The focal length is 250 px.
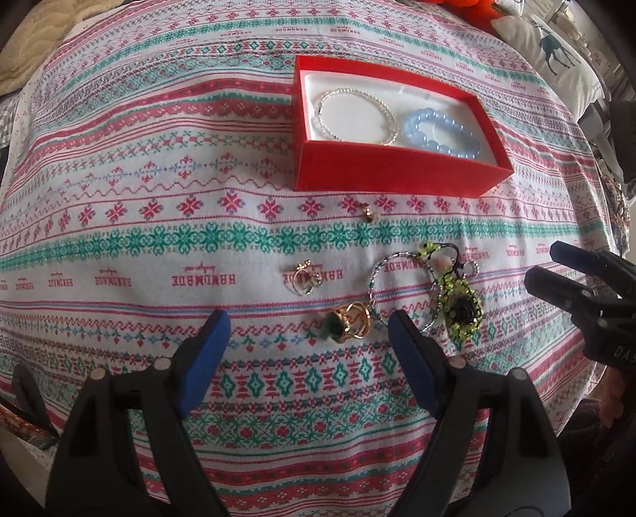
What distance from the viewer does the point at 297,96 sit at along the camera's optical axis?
0.144m

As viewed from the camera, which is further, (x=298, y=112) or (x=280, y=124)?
(x=280, y=124)

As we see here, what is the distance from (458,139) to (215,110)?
0.688 feet

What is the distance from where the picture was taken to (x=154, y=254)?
13.2cm

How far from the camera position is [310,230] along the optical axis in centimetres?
16.4

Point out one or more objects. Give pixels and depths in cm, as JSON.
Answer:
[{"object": "soft patterned tablecloth", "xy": [159, 198], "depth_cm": 14.2}, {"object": "green stone", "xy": [348, 327], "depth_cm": 13.7}, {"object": "red box", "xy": [398, 174], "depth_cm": 15.6}]

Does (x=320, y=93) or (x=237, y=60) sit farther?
(x=237, y=60)

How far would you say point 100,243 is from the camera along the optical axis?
0.402ft

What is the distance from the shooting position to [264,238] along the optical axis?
0.158m

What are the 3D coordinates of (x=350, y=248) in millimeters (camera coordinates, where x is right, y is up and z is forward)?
(29, 1, 164)

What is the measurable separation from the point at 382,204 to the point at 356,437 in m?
0.167

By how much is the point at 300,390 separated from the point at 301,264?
3.19 inches

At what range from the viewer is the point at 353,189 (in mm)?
176

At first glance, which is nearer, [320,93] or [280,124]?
[320,93]

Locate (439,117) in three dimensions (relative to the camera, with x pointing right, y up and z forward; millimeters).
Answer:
(111, 112, 162)

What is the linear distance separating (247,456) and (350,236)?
0.534 ft

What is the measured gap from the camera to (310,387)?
0.134 meters

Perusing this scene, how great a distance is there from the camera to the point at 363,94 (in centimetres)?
16.2
